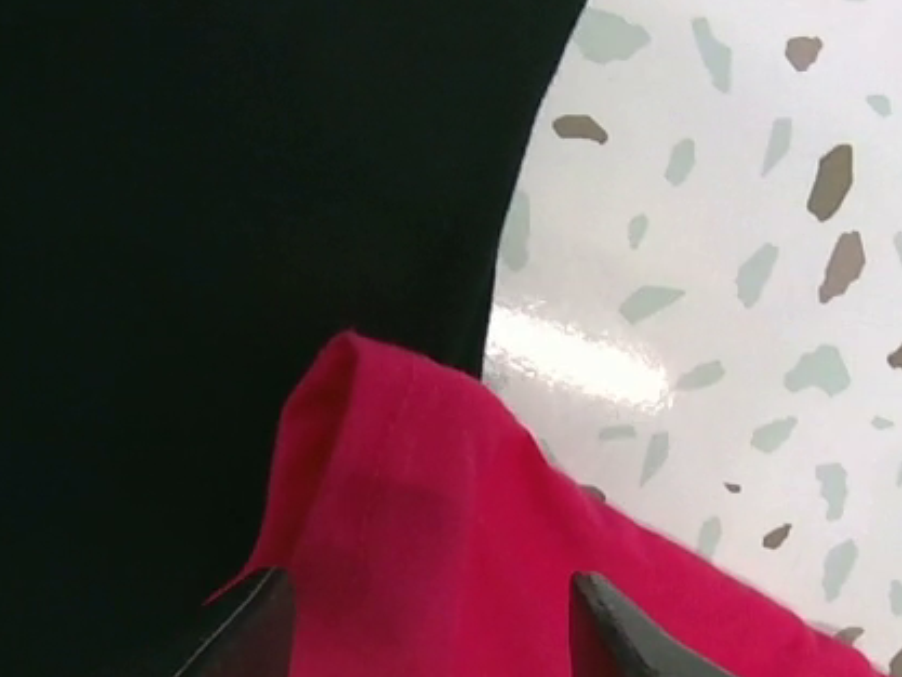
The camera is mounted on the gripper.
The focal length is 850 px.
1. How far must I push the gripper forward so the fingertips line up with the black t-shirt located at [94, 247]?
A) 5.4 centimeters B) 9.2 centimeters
A)
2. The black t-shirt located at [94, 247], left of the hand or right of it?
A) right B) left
B)
